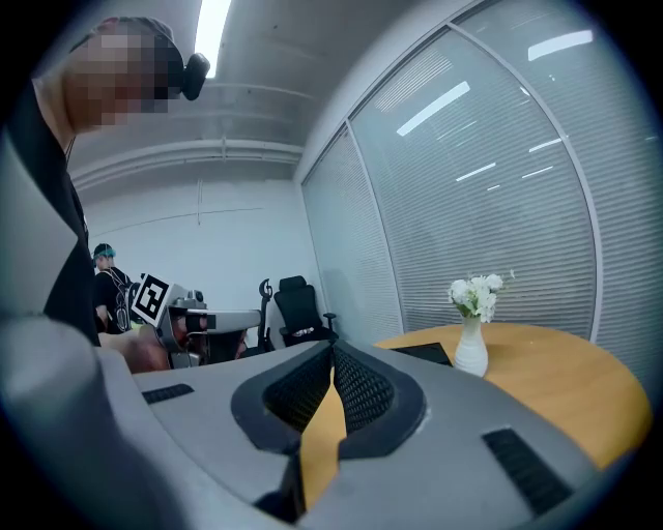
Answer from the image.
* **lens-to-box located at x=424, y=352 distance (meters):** 0.42
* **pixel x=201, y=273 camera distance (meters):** 1.50
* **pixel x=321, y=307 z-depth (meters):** 2.00
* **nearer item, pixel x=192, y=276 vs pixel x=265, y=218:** pixel x=192, y=276
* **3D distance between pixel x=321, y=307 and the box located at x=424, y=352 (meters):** 1.66
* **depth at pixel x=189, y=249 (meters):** 1.46
